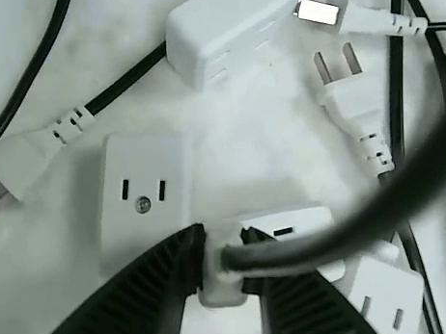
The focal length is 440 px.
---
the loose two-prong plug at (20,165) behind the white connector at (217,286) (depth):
0.025 m
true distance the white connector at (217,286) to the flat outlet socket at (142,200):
0.038 m
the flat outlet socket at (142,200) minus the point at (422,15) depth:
-0.021 m
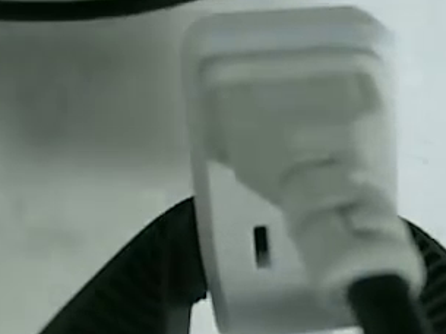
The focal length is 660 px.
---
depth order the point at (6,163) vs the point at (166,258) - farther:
the point at (6,163)
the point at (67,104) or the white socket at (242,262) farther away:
the point at (67,104)
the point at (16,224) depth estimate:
0.136 m
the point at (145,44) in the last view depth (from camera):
0.135 m
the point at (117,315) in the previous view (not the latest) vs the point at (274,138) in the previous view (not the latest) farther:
the point at (274,138) in the previous view (not the latest)
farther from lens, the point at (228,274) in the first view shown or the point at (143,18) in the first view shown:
the point at (143,18) in the first view shown
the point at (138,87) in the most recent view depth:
0.136 m
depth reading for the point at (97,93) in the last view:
0.135 m
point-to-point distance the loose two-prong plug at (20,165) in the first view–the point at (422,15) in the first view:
0.150 m
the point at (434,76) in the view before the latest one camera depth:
0.159 m
